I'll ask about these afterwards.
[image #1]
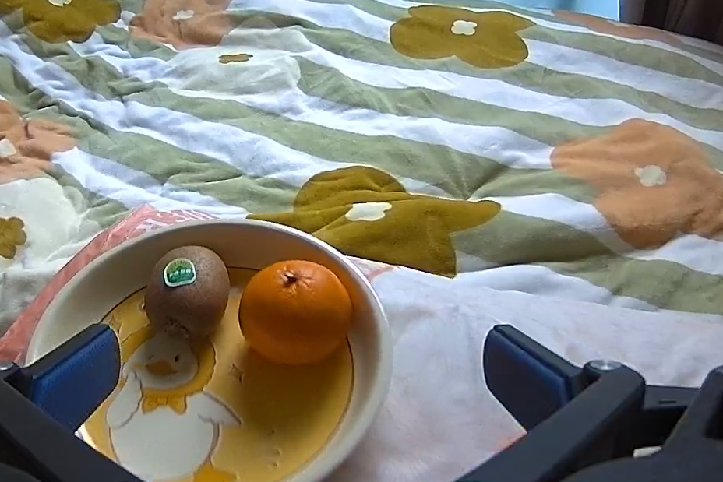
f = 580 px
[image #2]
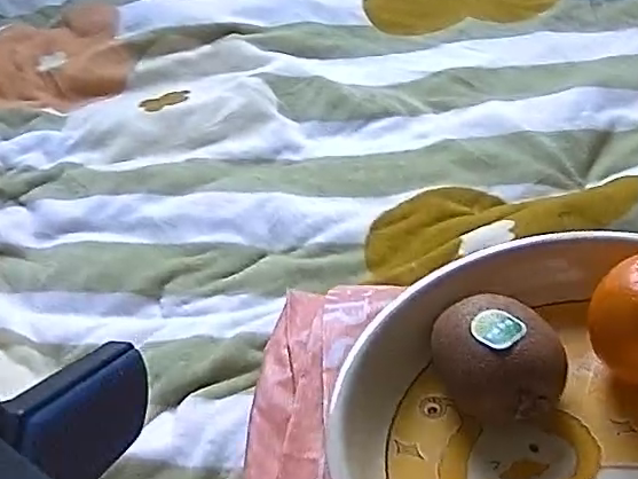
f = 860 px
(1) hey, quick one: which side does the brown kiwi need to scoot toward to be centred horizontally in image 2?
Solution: left
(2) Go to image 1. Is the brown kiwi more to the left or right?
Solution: left
